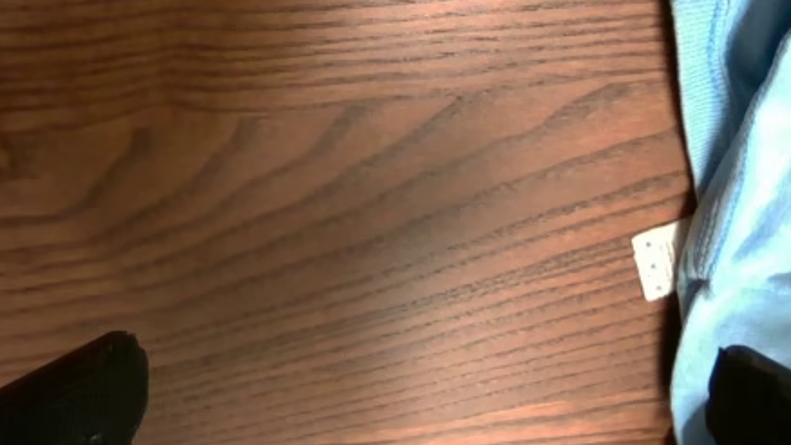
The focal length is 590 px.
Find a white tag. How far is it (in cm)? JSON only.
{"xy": [657, 245], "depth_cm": 20.6}
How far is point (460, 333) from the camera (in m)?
0.205
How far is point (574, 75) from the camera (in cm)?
18.4
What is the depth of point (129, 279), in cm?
18.3
